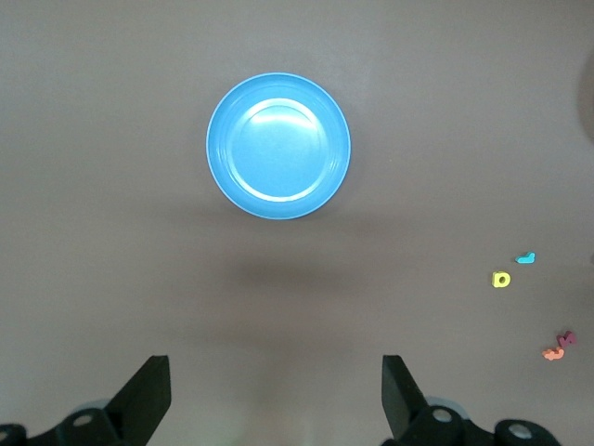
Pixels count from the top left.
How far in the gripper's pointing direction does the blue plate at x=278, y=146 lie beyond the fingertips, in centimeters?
36.1 cm.
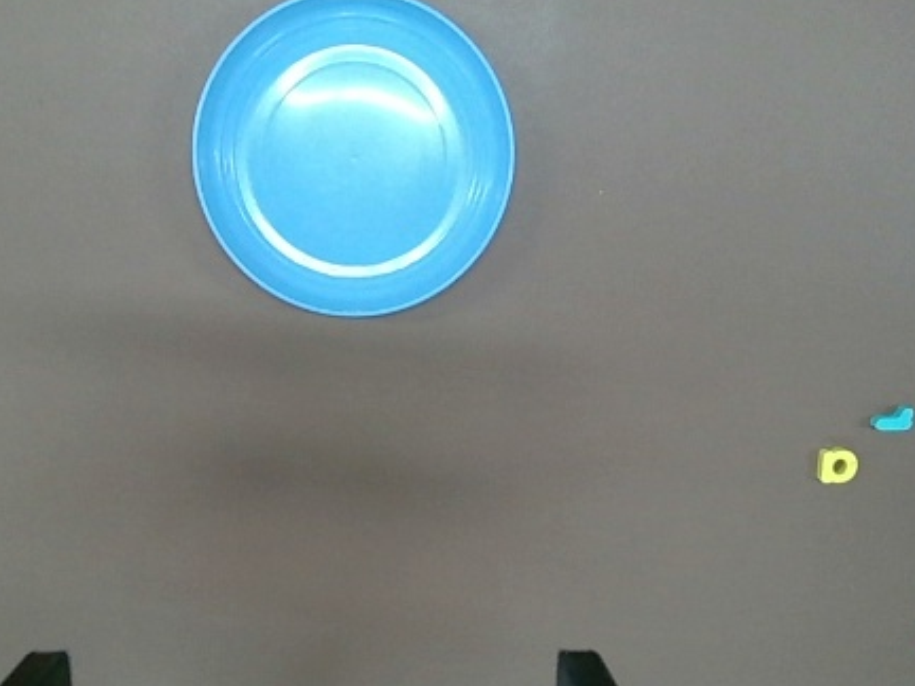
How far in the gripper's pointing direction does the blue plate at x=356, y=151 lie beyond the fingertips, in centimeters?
37.3 cm.
